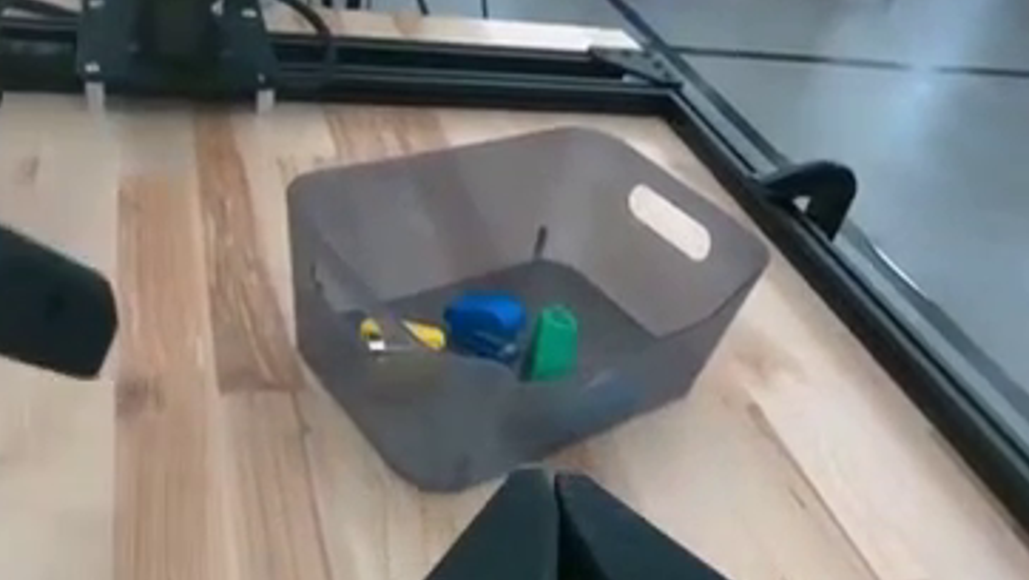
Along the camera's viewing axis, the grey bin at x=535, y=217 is 0.518 m out.
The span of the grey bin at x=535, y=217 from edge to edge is 0.219 m.
